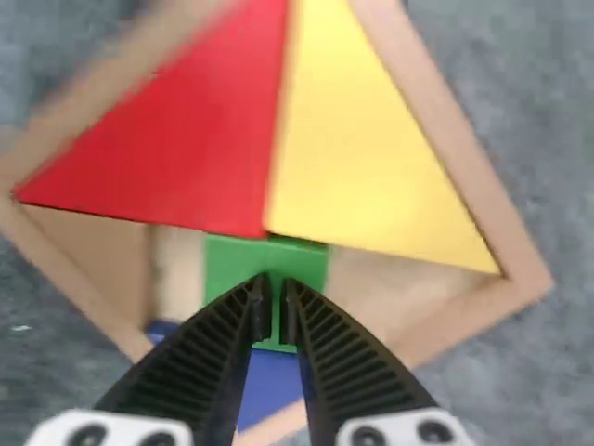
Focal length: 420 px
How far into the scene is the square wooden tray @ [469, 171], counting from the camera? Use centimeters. 11.4 centimeters.
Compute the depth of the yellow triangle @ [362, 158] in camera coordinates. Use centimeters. 11.3 centimeters.
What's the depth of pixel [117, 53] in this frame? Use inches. 4.1 inches.
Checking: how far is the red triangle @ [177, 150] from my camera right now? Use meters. 0.110 meters.
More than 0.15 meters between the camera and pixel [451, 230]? No.
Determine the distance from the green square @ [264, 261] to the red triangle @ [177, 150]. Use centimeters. 3.9 centimeters.
